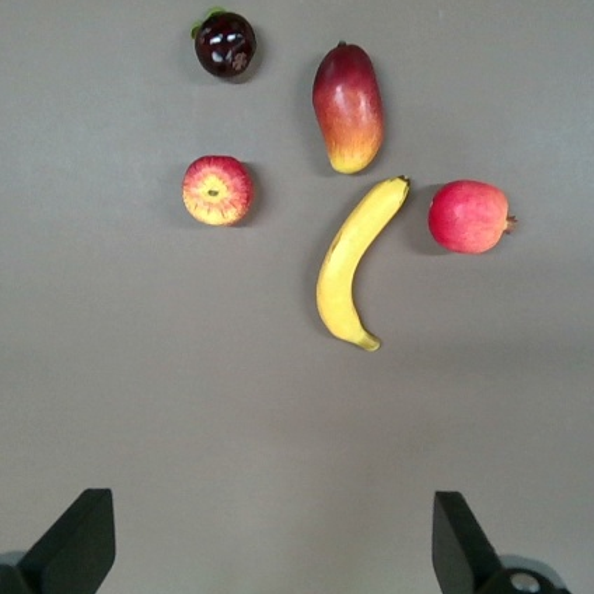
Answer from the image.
Gripper fingertips to the apple at (216, 188), straight line: more than 9.3 inches? -> yes
The banana at (384, 199) is the target. Which way does the apple at (216, 188) have to move in the image to reach it, right or left? -> right
